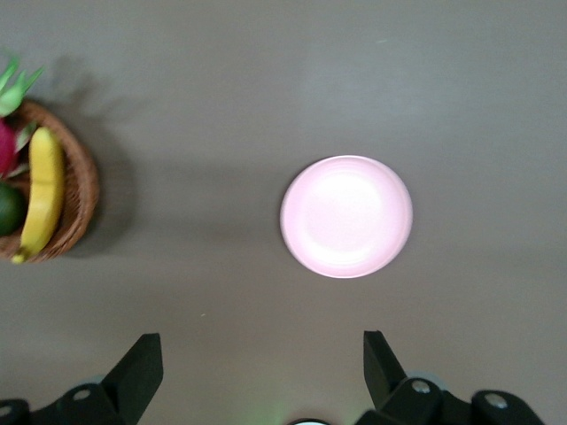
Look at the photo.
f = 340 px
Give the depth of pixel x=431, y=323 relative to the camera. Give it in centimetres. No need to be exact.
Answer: 59 cm.
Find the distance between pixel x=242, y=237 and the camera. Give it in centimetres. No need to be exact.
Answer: 57 cm.
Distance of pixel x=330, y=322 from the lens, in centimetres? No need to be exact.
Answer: 60 cm.
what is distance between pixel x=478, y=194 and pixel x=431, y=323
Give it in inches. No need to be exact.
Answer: 9 in.
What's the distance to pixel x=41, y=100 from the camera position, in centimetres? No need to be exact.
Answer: 53 cm.
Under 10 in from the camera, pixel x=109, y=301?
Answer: No.
